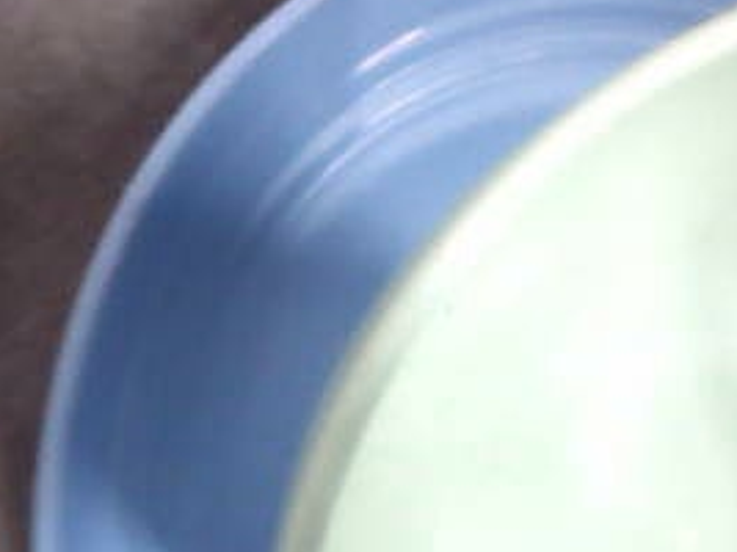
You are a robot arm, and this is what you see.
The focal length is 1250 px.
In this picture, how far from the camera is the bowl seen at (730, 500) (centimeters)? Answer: 17.2 centimeters
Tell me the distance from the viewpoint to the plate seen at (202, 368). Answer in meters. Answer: 0.189 meters
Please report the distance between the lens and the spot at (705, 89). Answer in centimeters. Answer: 14.0 centimeters
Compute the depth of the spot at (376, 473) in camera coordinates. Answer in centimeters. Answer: 14.9 centimeters
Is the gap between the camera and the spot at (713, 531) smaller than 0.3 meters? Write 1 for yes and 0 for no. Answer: 1
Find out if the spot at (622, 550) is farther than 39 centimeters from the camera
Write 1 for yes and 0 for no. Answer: 0
